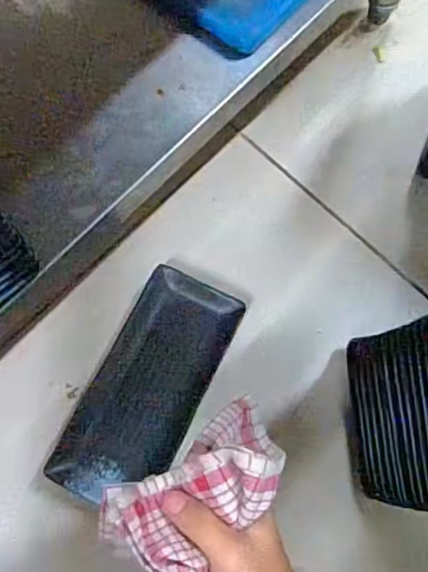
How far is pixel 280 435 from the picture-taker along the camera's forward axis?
0.61m

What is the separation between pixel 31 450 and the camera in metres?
0.59

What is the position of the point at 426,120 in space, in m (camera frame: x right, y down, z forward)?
(0.266, -0.206, 0.676)

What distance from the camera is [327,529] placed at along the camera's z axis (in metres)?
0.59

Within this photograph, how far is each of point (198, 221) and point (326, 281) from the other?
0.561ft

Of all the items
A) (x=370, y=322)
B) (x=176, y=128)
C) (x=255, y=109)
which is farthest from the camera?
(x=255, y=109)

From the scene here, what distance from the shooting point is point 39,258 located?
0.48 meters

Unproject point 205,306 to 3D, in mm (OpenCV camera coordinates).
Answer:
(-10, 22, 590)

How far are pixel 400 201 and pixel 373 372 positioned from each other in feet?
0.82

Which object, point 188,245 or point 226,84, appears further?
point 188,245

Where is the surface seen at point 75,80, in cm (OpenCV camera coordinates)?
(-13.8, -20.5, 53.8)

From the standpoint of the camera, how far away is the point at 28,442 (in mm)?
592

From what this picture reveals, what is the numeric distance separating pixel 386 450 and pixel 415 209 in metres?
0.31

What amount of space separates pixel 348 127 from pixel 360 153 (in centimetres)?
3.8

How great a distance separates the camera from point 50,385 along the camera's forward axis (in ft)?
1.99

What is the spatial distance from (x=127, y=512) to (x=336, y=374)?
338 mm

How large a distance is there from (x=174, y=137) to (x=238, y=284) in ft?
0.63

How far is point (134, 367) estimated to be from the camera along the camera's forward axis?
58.1 cm

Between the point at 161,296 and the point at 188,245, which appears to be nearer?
the point at 161,296

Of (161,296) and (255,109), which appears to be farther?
(255,109)

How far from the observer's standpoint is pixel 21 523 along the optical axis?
0.57 m

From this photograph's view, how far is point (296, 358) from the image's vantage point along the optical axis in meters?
0.62

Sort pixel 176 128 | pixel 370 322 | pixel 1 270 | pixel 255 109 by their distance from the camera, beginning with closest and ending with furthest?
pixel 1 270, pixel 176 128, pixel 370 322, pixel 255 109
